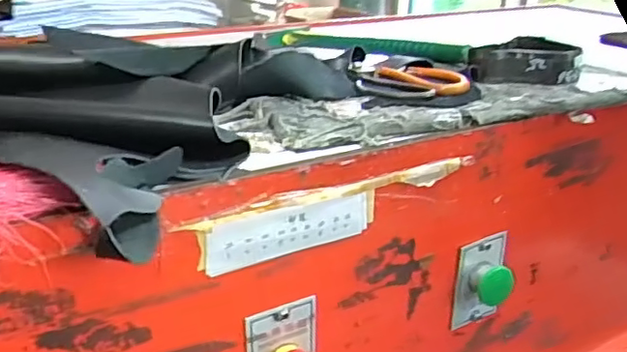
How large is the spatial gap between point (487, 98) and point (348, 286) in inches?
7.75

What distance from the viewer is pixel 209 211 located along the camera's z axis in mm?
408

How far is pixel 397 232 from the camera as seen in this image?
0.51 m

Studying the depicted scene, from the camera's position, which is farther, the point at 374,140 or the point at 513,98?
the point at 513,98

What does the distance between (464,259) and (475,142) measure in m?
0.12

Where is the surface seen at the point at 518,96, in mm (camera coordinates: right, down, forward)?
(175, -68, 538)

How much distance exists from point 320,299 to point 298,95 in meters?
0.17

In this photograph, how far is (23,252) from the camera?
33.3 cm

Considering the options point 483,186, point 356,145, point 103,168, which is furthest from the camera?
point 483,186

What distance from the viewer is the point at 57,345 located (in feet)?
1.26

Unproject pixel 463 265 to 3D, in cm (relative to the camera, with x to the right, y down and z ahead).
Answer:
(13.3, 7.9, 55.8)

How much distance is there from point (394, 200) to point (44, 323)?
26.0cm

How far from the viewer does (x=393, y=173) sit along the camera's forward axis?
47.5 cm

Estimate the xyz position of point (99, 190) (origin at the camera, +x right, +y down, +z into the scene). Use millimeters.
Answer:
(-121, 8, 354)

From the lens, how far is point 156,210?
0.38 m

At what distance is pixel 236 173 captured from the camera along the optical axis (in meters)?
0.42

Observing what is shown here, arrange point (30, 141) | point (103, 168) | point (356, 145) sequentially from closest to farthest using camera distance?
point (103, 168) → point (30, 141) → point (356, 145)

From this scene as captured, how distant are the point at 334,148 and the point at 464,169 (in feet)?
0.38

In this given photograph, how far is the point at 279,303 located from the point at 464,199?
0.18m

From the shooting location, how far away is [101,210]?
346 mm

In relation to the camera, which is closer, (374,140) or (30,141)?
(30,141)

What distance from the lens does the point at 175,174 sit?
0.41 metres

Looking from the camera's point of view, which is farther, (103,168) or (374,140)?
(374,140)
